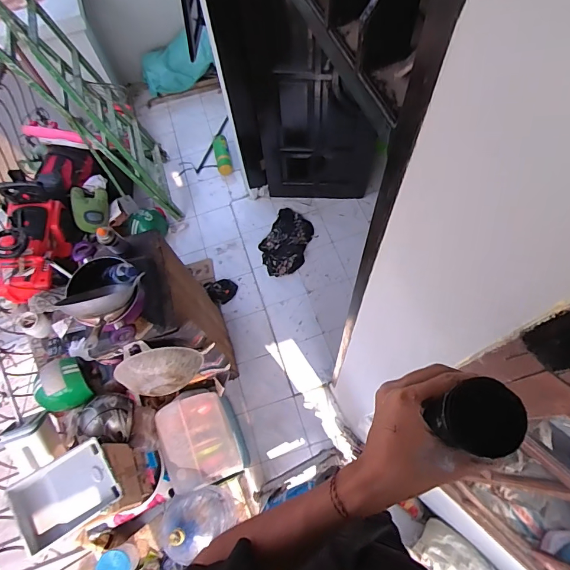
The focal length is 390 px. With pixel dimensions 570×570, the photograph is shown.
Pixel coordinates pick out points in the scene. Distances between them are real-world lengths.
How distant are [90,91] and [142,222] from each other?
33.26 inches

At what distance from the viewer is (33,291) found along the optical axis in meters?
2.111

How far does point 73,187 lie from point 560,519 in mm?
3155

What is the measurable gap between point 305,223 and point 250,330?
921mm

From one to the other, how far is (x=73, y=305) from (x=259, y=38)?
1.541m

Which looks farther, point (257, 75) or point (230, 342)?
point (230, 342)

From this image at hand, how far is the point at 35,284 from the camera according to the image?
203.6cm

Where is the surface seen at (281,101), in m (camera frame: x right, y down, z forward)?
(-0.022, -1.031, 2.177)

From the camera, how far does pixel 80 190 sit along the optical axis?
2.513 meters

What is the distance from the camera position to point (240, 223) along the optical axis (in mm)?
2908

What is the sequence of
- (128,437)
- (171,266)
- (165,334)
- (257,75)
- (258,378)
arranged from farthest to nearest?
1. (258,378)
2. (257,75)
3. (128,437)
4. (171,266)
5. (165,334)

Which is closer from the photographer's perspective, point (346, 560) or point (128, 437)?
point (346, 560)

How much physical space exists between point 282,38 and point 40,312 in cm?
181.7

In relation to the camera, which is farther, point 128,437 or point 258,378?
point 258,378

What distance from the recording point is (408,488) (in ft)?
1.023

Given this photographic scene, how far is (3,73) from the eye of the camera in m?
2.083

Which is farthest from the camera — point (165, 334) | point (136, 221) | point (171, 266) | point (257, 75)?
point (136, 221)

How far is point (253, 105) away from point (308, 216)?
3.062 feet

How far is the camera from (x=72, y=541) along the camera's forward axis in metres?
1.727

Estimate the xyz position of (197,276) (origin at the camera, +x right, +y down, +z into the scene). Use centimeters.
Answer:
(-61.3, -6.0, 272.4)

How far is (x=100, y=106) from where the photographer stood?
2.234 m

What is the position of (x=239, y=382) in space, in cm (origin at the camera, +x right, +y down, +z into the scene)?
(-28.1, 60.0, 237.7)

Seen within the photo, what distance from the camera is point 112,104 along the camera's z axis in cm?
239.9
